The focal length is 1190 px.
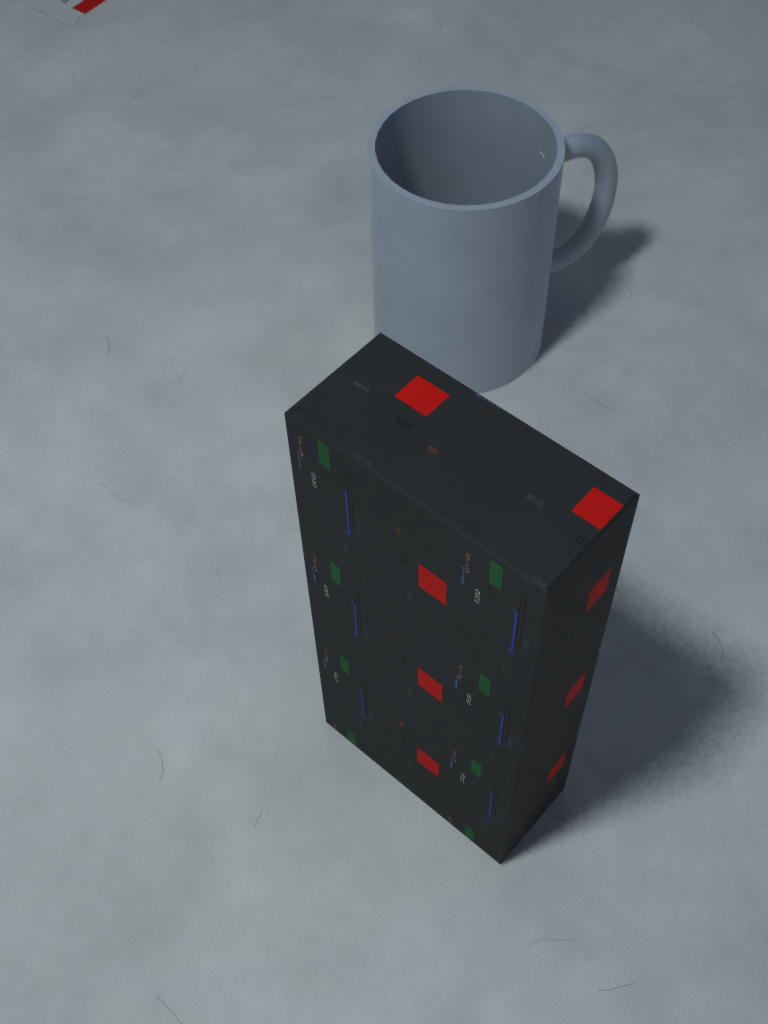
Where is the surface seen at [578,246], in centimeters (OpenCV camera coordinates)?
(8.7, -11.9, 53.7)

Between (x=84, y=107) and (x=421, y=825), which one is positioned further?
(x=84, y=107)

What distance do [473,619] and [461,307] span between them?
0.218 m

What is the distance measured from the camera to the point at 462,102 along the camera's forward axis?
19.38 inches

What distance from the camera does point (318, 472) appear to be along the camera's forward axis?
0.304 m

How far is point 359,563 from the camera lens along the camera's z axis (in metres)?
0.323

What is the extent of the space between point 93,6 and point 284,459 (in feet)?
1.214

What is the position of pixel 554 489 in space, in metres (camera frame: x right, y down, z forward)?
(0.040, -0.005, 0.279)

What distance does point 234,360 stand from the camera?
0.543 metres

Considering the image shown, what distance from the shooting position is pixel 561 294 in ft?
1.850

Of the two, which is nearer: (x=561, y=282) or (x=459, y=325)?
(x=459, y=325)

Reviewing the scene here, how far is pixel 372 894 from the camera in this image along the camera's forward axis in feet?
1.313

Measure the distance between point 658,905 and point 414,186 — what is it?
1.014 feet

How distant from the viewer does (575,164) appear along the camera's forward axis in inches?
24.38

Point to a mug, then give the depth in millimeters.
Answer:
(473, 255), 462 millimeters

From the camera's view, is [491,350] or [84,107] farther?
[84,107]

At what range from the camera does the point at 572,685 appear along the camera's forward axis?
33.6 cm

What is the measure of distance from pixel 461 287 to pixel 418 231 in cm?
3.1
